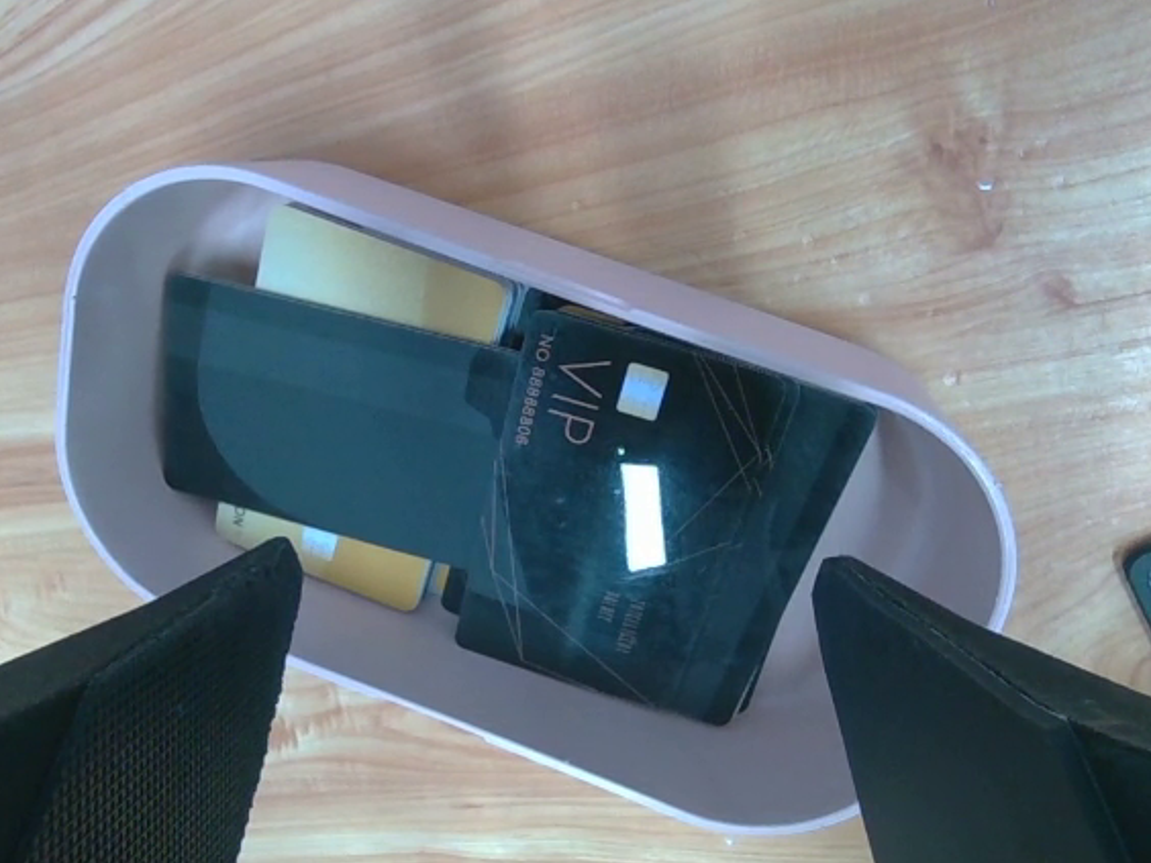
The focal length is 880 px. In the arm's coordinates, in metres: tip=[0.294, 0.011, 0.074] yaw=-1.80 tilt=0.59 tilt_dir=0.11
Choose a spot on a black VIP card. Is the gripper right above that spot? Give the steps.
Black VIP card: pixel (676, 453)
Where the gripper would land: (606, 474)
Offset right in the image ≈ 0.014 m
Offset up in the image ≈ 0.005 m
Image right, in the arm's axes = (cos(yaw), sin(yaw)) = (cos(-1.80), sin(-1.80)) = (-0.227, -0.974)
Image up, in the arm's axes = (-sin(yaw), cos(yaw)) = (0.974, -0.227)
Move = offset right × image right + offset up × image up = 0.014 × (-0.227, -0.974) + 0.005 × (0.974, -0.227) = (0.002, -0.015) m
Goal = tip + move = (0.294, 0.011) + (0.002, -0.015) = (0.296, -0.004) m
Length of the move = √(0.002² + (-0.015)²) = 0.015 m
Lined up (within 0.02 m)? 0.015 < 0.02, so yes
